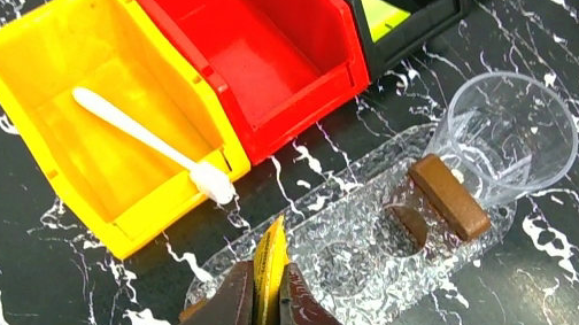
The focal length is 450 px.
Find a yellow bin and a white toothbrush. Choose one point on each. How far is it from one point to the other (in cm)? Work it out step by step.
Yellow bin: pixel (92, 39), depth ≈ 36.8 cm
White toothbrush: pixel (213, 183), depth ≈ 30.6 cm
Difference across the image ≈ 16.5 cm
Depth difference = 36.8 - 30.6 = 6.2 cm
Straight-line distance = sqrt(difference across the image^2 + depth difference^2) = sqrt(16.5^2 + 6.2^2) = 17.6 cm
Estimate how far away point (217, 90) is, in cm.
30.5
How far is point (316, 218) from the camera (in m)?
0.285
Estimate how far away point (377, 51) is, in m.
0.356
